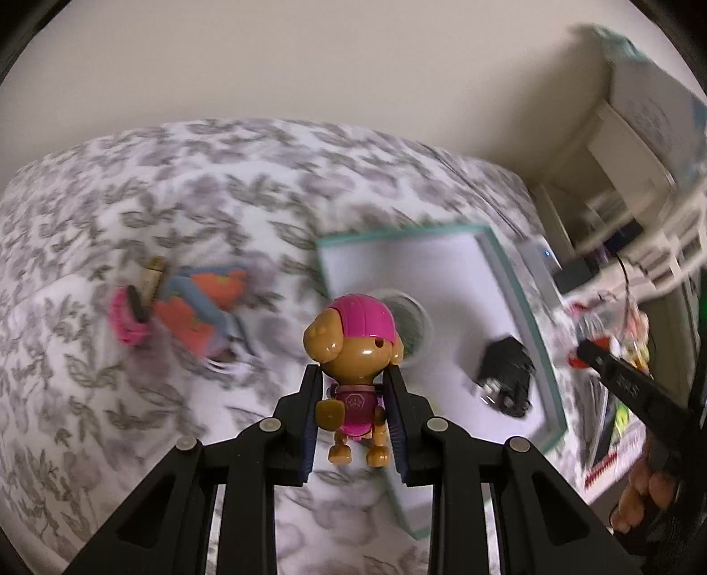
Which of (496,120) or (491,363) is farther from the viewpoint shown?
(496,120)

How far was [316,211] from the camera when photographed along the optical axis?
0.31 m

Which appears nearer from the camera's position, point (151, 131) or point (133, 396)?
point (133, 396)

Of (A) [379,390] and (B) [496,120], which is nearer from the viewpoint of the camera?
(A) [379,390]

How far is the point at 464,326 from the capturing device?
28.6 centimetres

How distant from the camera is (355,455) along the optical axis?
0.21 m

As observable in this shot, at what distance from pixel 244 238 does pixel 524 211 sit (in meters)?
0.46

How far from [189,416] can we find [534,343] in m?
0.38

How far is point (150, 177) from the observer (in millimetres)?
286

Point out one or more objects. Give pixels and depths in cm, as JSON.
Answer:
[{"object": "floral bedspread", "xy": [126, 209], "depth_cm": 25.8}, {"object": "toy pup", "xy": [353, 367], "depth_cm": 10.4}]

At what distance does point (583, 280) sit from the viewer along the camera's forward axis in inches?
10.89

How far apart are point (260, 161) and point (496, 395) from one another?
1.305ft

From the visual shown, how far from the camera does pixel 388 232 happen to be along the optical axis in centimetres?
28.2

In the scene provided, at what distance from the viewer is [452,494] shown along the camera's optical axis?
0.148ft

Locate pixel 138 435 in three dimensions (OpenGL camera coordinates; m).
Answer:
(-0.196, -0.132, -0.167)

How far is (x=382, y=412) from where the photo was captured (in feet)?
0.34

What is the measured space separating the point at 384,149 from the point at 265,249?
253 millimetres

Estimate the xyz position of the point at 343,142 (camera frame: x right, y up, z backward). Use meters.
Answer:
(-0.014, 0.220, -0.380)
